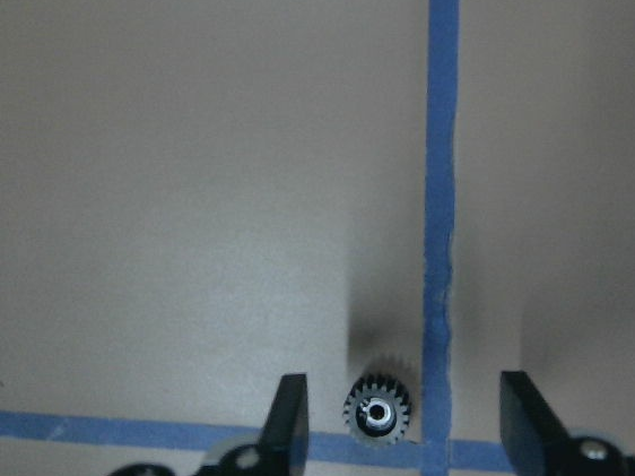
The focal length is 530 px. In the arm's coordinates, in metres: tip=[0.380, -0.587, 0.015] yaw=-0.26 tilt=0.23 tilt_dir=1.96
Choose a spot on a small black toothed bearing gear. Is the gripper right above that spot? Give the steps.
Small black toothed bearing gear: at (377, 408)
Where the gripper would land: (405, 387)
Error right in the image ≈ -0.009 m
Error up in the image ≈ -0.008 m
Image right, in the arm's axes = (cos(yaw), sin(yaw)) = (cos(-0.26), sin(-0.26)) = (0.966, -0.257)
Image up, in the arm's axes = (-sin(yaw), cos(yaw)) = (0.257, 0.966)
Move = error right · image right + error up · image up = -0.009 · (0.966, -0.257) + (-0.008) · (0.257, 0.966) = (-0.011, -0.005) m
Target = tip + move = (0.380, -0.587) + (-0.011, -0.005) = (0.369, -0.592) m
Distance to move = √((-0.011)² + (-0.005)²) = 0.012 m
Lined up (within 0.02 m)? 0.012 < 0.02, so yes
